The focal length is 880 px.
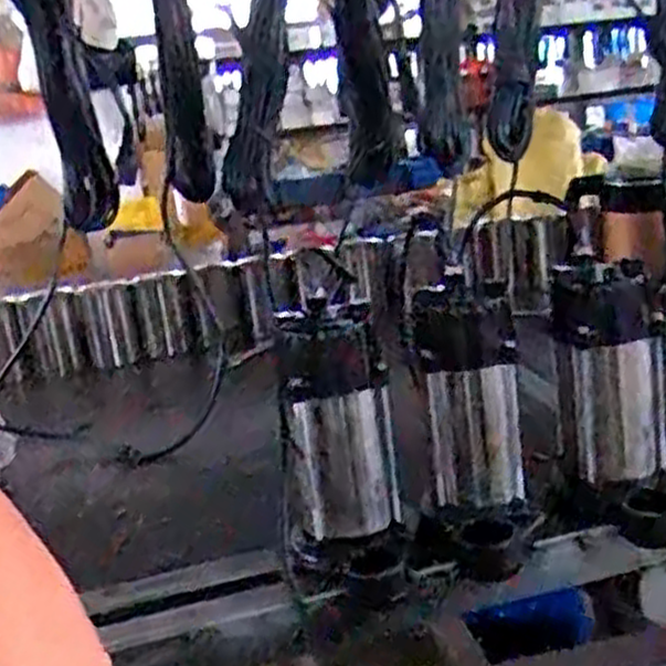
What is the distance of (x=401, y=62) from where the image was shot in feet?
3.459

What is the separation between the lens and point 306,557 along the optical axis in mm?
787

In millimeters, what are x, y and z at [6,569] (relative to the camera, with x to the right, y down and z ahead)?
(-127, 92, 350)

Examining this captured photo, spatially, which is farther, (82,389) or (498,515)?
(82,389)

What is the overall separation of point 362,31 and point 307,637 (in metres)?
0.714

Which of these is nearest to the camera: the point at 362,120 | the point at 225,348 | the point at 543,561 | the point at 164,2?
the point at 543,561

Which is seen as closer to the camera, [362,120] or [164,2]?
[164,2]

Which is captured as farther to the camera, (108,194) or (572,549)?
(108,194)

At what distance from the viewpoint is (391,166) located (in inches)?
49.24

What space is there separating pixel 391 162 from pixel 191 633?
71.5 centimetres

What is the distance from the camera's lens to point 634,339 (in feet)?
2.611

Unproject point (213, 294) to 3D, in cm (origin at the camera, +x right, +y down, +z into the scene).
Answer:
(-19.3, -6.3, 142.5)

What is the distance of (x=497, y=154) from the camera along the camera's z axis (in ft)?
3.656

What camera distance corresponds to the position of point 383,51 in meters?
1.070

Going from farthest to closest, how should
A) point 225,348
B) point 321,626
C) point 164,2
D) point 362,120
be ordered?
1. point 225,348
2. point 362,120
3. point 164,2
4. point 321,626

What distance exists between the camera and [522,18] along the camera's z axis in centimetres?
99.5

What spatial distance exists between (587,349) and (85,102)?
617 millimetres

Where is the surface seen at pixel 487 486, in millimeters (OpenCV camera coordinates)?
(141, 140, 803)

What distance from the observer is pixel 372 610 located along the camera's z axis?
74.2 centimetres

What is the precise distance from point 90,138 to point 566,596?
709 millimetres

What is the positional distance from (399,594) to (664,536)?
0.244 meters

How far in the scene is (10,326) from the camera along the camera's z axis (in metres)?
1.498

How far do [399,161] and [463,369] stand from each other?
542 millimetres
